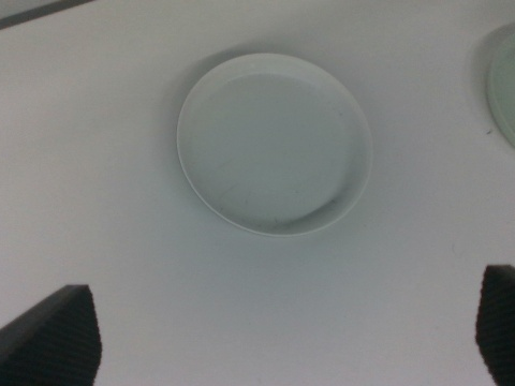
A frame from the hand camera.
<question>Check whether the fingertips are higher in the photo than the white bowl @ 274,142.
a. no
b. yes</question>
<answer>a. no</answer>
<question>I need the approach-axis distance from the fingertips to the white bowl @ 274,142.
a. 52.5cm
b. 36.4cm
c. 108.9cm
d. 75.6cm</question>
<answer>b. 36.4cm</answer>
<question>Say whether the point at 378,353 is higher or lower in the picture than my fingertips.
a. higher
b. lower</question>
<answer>b. lower</answer>
